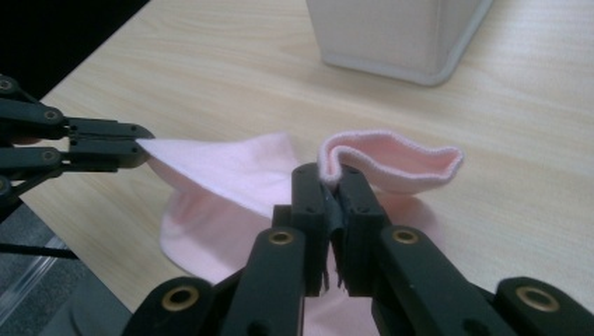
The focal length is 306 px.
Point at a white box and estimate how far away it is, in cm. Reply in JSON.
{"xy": [399, 35], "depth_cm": 19.8}
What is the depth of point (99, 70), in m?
0.38
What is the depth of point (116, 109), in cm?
32.5
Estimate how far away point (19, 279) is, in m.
1.09
